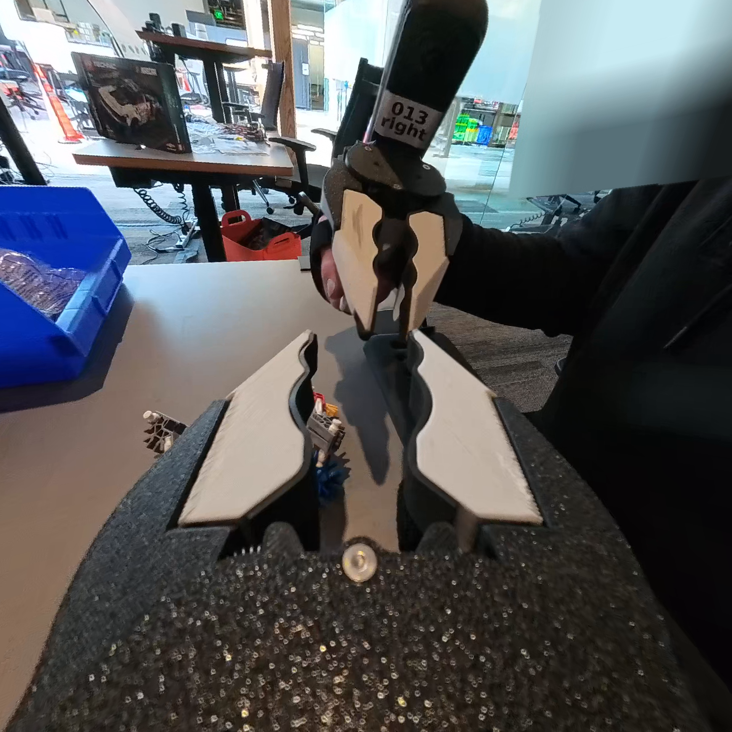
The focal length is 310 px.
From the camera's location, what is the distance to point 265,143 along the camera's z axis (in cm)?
158.4

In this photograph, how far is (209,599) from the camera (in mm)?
47

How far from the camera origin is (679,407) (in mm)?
209

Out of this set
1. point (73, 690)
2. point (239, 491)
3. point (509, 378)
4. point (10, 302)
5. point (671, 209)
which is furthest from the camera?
point (509, 378)

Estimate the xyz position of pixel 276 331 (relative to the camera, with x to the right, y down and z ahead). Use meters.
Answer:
(-0.100, -0.038, 0.346)

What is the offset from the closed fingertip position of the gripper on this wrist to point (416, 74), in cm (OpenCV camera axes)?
(2.9, -15.2, 2.5)

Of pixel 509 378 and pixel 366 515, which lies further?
pixel 509 378

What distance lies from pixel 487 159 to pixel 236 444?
469.1cm

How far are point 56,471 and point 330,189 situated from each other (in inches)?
10.28

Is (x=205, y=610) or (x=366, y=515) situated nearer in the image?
(x=205, y=610)

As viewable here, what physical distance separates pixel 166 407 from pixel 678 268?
421 millimetres

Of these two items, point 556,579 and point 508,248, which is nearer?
point 556,579

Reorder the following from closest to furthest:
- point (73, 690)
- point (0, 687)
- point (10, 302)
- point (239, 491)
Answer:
1. point (73, 690)
2. point (239, 491)
3. point (0, 687)
4. point (10, 302)

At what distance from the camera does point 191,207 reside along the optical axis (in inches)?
96.51

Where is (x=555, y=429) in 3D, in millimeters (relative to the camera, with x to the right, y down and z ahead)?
(196, 66, 319)

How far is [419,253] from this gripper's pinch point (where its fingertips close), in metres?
0.065

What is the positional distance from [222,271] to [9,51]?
5744mm

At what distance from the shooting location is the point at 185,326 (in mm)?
337

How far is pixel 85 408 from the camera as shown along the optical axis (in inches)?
9.76

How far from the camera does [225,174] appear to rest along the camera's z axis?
125.1 cm

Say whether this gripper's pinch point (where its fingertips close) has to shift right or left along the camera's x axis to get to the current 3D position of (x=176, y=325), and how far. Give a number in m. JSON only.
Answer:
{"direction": "left", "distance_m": 0.209}

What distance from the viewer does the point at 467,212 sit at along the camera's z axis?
3.335 m

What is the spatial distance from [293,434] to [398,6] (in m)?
4.836

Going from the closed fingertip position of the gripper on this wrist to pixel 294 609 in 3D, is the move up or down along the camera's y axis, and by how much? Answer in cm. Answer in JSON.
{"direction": "down", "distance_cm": 5.2}

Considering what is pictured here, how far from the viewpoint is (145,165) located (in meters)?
1.136

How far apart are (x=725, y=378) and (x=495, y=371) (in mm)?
1335

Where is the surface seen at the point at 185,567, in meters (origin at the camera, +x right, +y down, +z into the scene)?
(-0.032, 0.035, 0.054)
